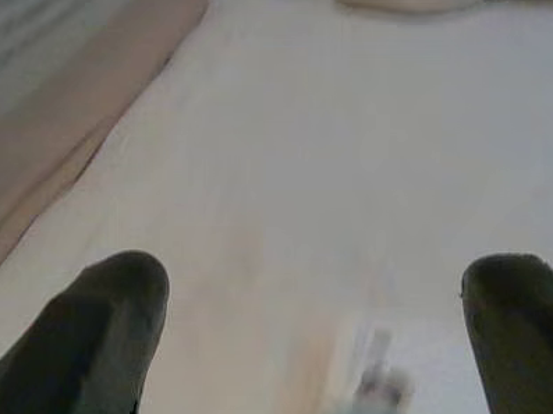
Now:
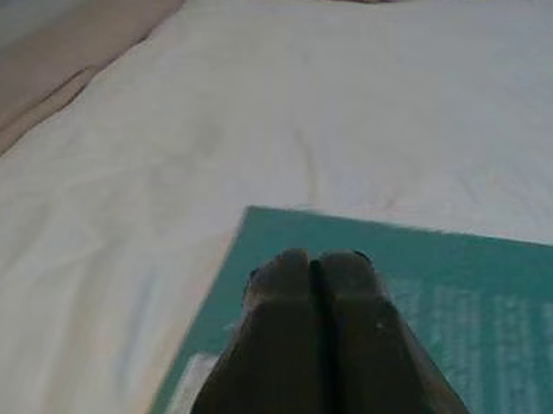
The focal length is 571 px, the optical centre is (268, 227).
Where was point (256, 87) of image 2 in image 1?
[297, 163]
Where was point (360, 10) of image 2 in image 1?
[407, 31]
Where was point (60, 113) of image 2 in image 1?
[72, 202]
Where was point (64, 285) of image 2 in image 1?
out of view
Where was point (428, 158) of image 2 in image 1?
hidden
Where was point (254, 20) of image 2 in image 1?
[287, 45]
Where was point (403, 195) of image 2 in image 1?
hidden
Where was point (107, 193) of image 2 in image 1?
hidden
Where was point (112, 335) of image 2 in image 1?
out of view
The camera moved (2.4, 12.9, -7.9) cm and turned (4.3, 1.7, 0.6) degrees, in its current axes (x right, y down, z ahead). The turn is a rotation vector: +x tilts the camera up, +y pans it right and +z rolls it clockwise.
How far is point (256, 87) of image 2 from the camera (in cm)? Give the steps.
Match in image 1: (297, 163)
Lens distortion: small
Without the rotation = (297, 163) rotated by (-4.3, -1.7, -0.6) degrees = (279, 206)
Shift in y = 206 − 87 = 119 px
Pixels from centre = 206 − 227 = -21 px
Depth = (focal length × move down − pixels from centre × move ahead) ÷ shift = (571 × 12.9 − (-21) × (-7.9)) ÷ 119 = (7365.9 − 165.9) ÷ 119 = 7200 ÷ 119 = 60.5 cm
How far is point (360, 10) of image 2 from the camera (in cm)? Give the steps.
Match in image 1: (407, 31)
Lens distortion: small
Without the rotation = (407, 31) rotated by (-4.3, -1.7, -0.6) degrees = (384, 78)
Shift in y = 78 − 10 = 68 px
Pixels from centre = 78 − 227 = -149 px
Depth = (focal length × move down − pixels from centre × move ahead) ÷ shift = (571 × 12.9 − (-149) × (-7.9)) ÷ 68 = (7365.9 − 1177.1) ÷ 68 = 6188.8 ÷ 68 = 91.0 cm
